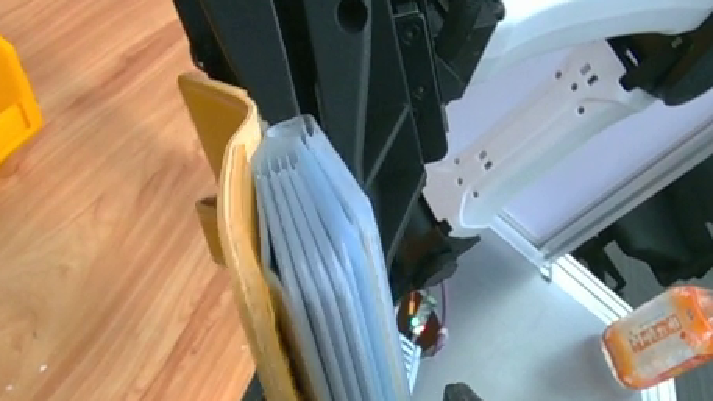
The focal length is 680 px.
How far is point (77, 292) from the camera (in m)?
0.512
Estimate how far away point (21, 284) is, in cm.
48.7
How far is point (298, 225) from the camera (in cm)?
9.5
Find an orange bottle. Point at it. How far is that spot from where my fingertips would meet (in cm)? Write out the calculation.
Where the fingertips would meet: at (378, 384), depth: about 14.9 cm
Orange bottle: at (674, 333), depth: about 87.5 cm
Ahead = object depth - fingertip depth = 87.5 - 14.9 = 72.6 cm
Right of the fingertips: about 38.2 cm
Down from the fingertips: about 2.4 cm
Total distance = sqrt(ahead^2 + right^2 + down^2) = sqrt(72.6^2 + 38.2^2 + 2.4^2) = 82.1 cm
